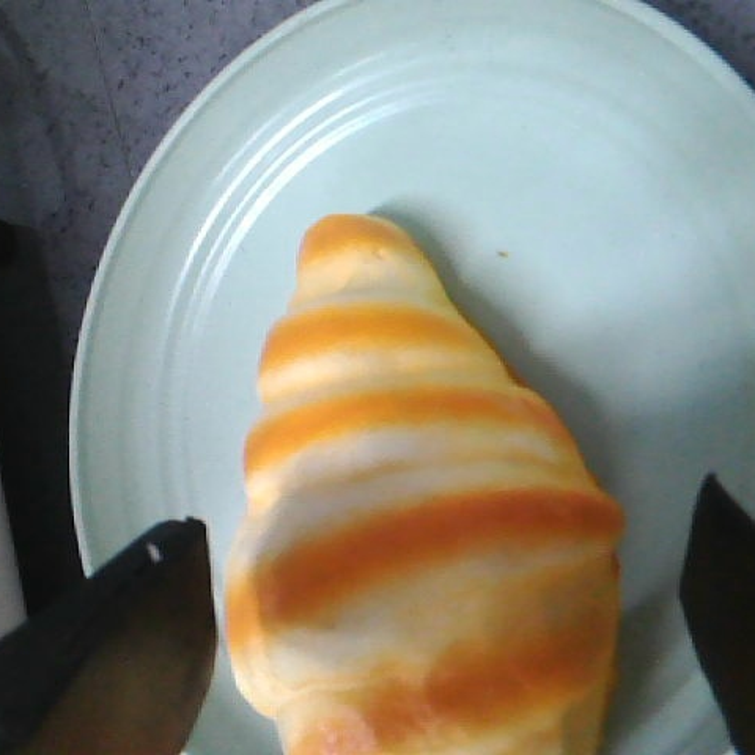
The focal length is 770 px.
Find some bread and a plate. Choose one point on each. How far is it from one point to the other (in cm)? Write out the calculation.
Bread: pixel (423, 565), depth ≈ 12.4 cm
Plate: pixel (609, 203), depth ≈ 17.1 cm
Difference in the image plane ≈ 7.9 cm
Depth difference = 17.1 − 12.4 = 4.7 cm
Distance = √(difference in the image plane² + depth difference²) = √(7.9² + 4.7²) = 9.2 cm
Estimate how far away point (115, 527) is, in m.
0.215
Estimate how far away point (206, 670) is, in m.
0.114
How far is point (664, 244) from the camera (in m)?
0.163
